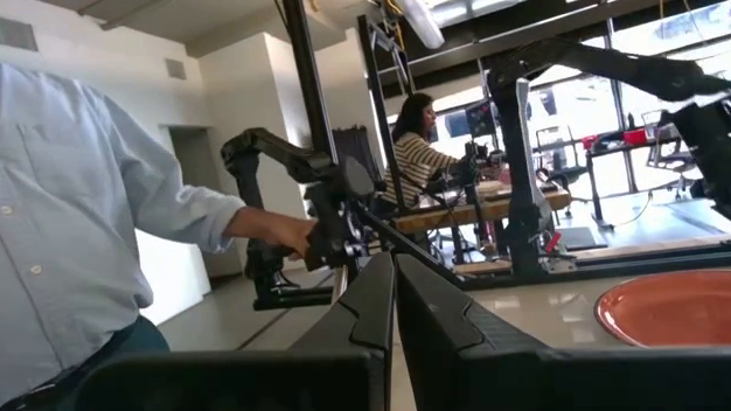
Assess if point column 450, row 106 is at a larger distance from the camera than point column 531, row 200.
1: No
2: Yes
2
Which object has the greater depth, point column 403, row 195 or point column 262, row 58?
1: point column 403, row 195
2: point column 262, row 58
2
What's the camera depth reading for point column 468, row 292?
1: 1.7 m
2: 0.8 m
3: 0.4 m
2
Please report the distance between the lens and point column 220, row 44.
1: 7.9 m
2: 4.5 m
2
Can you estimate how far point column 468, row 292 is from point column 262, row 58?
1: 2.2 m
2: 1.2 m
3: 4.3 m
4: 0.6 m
3
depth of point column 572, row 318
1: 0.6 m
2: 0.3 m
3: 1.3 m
1
